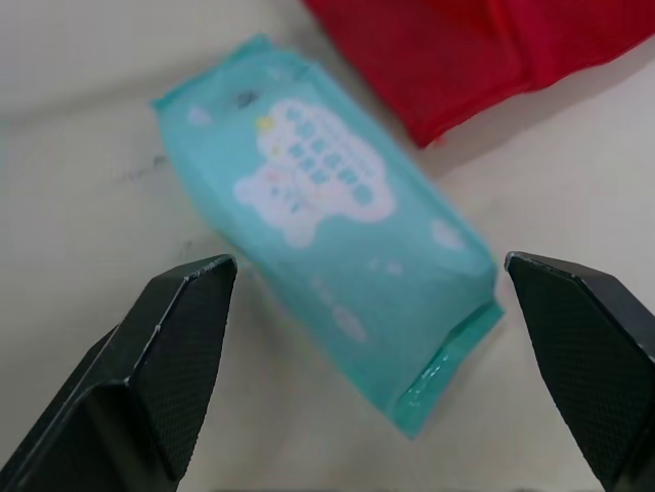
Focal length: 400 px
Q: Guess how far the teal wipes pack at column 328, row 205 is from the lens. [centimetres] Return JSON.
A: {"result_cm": 10}
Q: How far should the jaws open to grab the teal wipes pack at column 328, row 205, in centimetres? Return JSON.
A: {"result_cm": 5}
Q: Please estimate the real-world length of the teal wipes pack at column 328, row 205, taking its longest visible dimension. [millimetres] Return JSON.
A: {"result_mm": 103}
